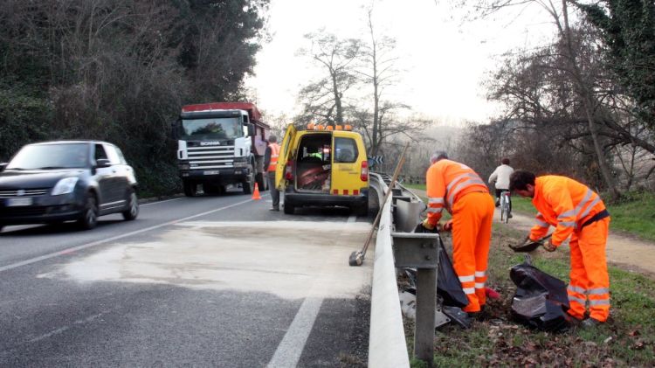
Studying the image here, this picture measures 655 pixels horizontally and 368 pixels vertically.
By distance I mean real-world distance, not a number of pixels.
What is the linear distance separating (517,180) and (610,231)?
9.85 meters

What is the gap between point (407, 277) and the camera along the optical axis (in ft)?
21.8

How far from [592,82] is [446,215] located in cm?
672

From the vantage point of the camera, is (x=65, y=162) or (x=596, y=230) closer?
(x=596, y=230)

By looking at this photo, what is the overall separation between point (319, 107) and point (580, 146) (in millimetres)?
23053

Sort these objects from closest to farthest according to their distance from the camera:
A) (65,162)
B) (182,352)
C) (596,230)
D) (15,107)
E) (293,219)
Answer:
1. (182,352)
2. (596,230)
3. (65,162)
4. (293,219)
5. (15,107)

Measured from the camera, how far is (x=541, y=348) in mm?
4539

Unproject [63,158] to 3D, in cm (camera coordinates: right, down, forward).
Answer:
(-482, -46, 1130)

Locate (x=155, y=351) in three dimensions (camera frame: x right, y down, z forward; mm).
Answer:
(-1140, 1108, 4090)

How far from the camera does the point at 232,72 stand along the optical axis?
110ft

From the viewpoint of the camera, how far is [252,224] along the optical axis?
40.2 feet

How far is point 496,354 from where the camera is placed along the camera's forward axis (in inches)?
170

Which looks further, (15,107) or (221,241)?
(15,107)

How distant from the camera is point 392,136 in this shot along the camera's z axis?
155 feet

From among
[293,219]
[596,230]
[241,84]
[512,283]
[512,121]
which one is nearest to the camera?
[596,230]

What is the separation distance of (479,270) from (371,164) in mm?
9515

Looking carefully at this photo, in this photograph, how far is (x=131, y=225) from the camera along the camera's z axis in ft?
38.7

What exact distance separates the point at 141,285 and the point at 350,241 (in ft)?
14.4

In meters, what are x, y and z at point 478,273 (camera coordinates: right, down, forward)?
(1.34, 0.79, 5.52)

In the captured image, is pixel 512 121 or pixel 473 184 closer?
pixel 473 184

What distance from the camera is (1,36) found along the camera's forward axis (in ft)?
63.8

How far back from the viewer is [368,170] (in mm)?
13867

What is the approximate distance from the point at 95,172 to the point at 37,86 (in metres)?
10.5
